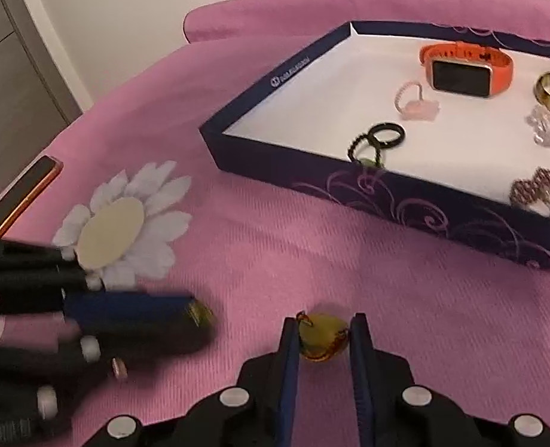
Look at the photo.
Operator: What's the depth of the amber pendant @ (322,337) in this frame? (in cm)
Robot: Its depth is about 12.1 cm.
Operator: In this photo, does the orange watch @ (466,66) lie less than 40 cm from the point the shot was taken from? Write 1 for yes and 0 for no.
Robot: 1
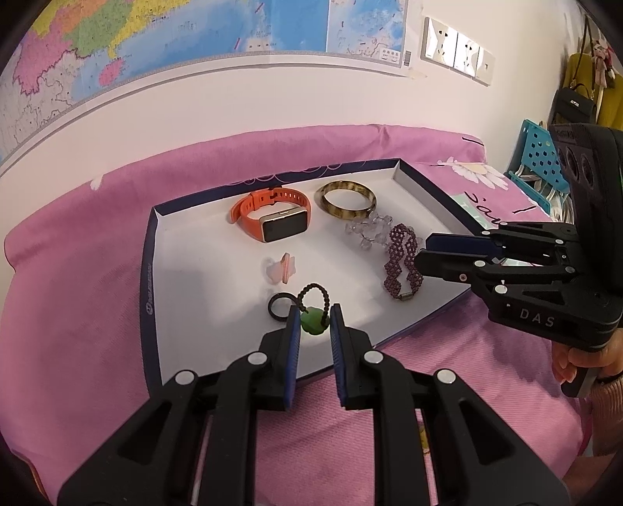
Operator: What's the depth of the point at (332,296) in this frame? (in cm)
Robot: Its depth is about 17.4 cm.
Operator: In this photo, does the green pendant @ (314,327) lie less than 5 cm from the point the shot was taken from? Write 1 for yes and 0 for no.
Robot: 0
